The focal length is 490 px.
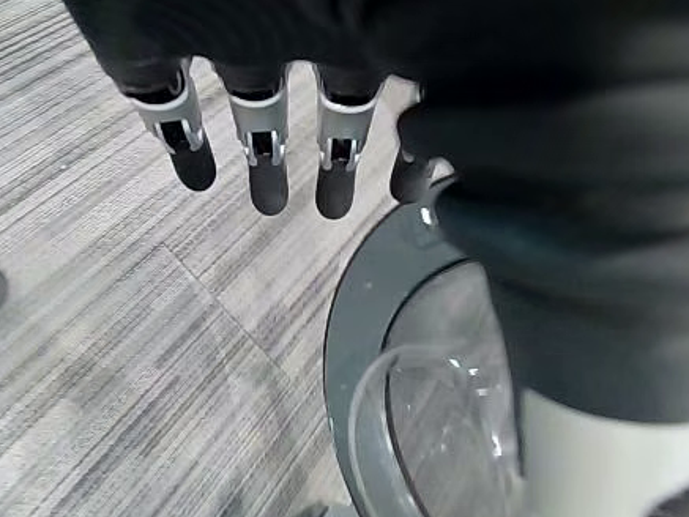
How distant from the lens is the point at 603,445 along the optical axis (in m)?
0.07

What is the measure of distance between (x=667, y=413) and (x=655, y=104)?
0.04 meters

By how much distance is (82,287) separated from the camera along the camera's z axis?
1.816ft

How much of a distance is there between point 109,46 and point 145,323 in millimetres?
552

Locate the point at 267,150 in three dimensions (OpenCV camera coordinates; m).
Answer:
(-0.028, -0.040, 0.181)

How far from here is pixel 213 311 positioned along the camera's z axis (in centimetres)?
63.3

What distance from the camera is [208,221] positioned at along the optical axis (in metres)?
0.65

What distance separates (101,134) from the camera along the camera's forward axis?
1.971 feet

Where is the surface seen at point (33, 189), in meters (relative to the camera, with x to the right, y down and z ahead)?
(-0.357, -0.079, 0.551)

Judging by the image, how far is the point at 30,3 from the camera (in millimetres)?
588

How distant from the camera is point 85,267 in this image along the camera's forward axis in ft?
1.83

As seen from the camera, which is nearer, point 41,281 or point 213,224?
point 41,281

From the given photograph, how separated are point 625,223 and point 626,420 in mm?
29

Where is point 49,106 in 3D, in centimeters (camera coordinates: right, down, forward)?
(-35.0, -18.1, 57.6)

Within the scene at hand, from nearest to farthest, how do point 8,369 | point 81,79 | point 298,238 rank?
point 8,369, point 81,79, point 298,238

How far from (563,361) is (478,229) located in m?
0.02

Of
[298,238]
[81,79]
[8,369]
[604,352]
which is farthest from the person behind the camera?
[298,238]

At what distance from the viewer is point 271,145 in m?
0.18

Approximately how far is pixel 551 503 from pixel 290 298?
0.62 meters

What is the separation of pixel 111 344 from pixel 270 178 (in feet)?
1.48

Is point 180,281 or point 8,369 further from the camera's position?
point 180,281

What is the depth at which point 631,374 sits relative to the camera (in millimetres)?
62

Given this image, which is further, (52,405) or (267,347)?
(267,347)
